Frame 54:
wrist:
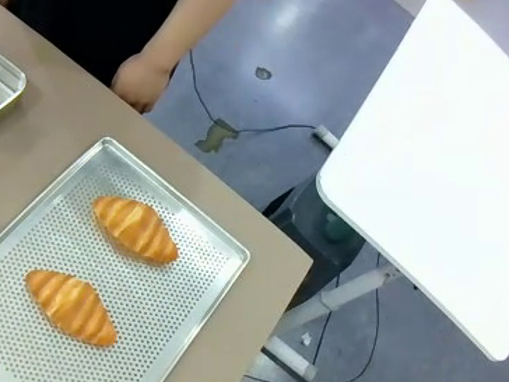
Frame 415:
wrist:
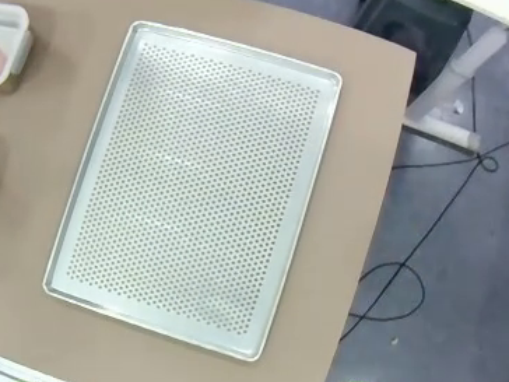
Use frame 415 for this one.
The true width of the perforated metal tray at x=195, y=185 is 307 mm.
